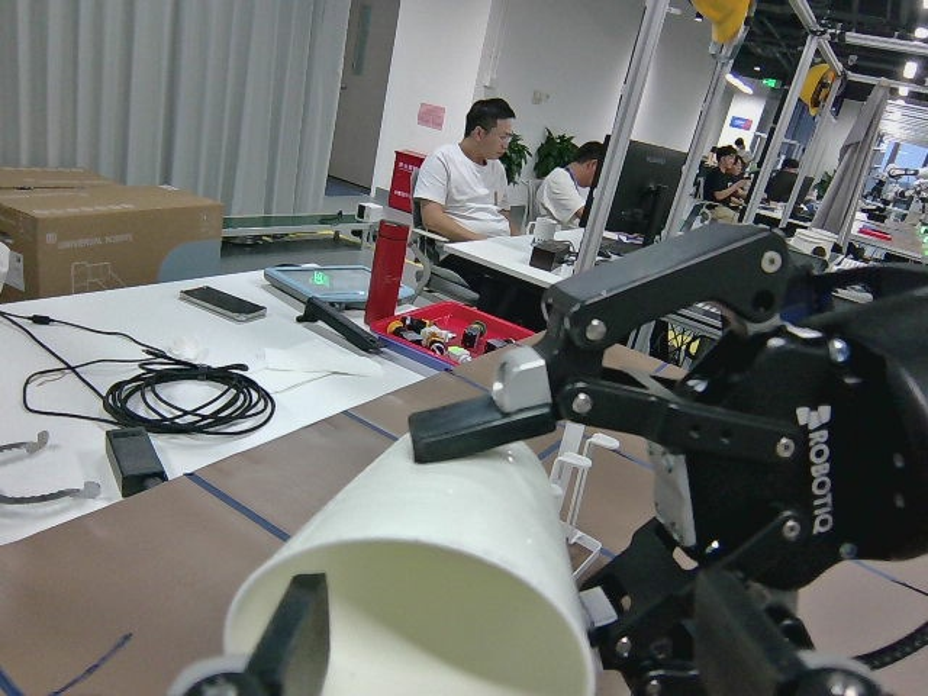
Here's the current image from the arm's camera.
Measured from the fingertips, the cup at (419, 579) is 1.3 in away.
